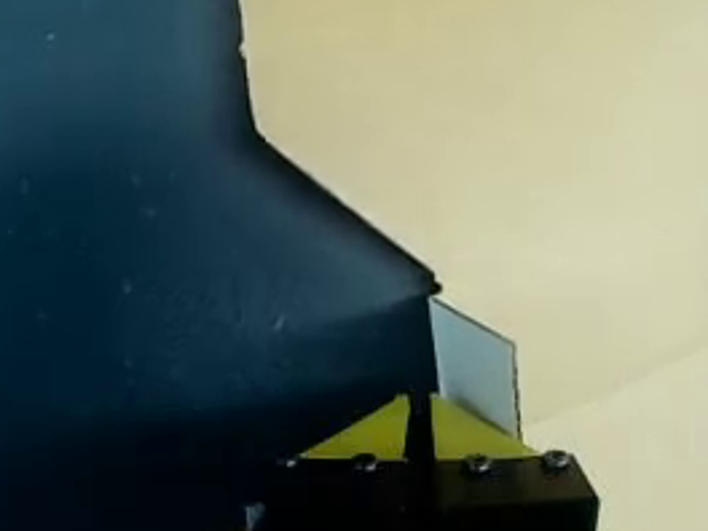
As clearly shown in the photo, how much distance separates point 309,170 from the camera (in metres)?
0.128

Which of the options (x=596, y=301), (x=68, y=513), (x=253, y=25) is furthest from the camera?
(x=596, y=301)

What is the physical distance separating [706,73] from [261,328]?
7.49 inches

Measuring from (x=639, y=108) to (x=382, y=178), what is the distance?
0.323 feet

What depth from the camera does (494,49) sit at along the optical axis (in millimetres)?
149

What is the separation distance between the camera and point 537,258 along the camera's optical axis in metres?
0.145

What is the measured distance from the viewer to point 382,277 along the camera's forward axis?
0.432 ft

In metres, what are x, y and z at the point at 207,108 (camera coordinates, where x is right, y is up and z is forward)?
(-0.034, 0.035, 0.122)

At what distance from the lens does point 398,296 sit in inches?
5.20

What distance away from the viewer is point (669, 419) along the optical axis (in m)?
0.155

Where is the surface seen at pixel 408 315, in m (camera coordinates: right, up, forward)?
(0.013, -0.012, 0.132)

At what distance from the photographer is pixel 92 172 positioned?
11.3 cm

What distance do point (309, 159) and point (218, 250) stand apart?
1.17 inches

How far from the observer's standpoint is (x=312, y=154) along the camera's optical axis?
12.8 cm

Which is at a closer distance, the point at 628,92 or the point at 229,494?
the point at 229,494

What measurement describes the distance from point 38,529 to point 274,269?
0.268 feet

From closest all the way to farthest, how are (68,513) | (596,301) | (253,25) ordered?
(68,513) < (253,25) < (596,301)

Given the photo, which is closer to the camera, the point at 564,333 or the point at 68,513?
the point at 68,513

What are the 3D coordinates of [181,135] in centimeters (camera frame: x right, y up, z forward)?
(-3.9, 2.8, 12.0)

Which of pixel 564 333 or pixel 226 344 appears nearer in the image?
pixel 226 344

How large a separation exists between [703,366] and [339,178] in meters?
0.137

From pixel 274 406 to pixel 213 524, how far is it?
1.21 inches

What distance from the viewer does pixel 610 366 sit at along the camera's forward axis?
5.88 inches
